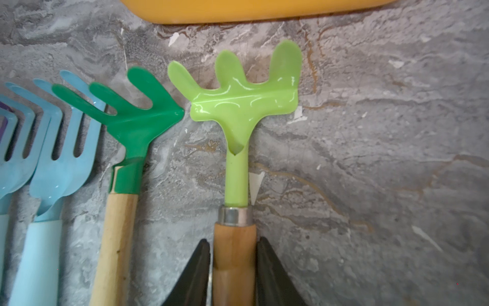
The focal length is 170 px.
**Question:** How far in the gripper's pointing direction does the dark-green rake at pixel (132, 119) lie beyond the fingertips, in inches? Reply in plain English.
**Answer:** Counting only the direction the gripper points, the dark-green rake at pixel (132, 119) is ahead of the jaw tips by 2.6 inches.

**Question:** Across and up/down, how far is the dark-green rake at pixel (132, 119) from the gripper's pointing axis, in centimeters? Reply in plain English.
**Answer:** The alignment correction needed for the dark-green rake at pixel (132, 119) in the gripper frame is 8.0 centimeters left and 4.9 centimeters up.

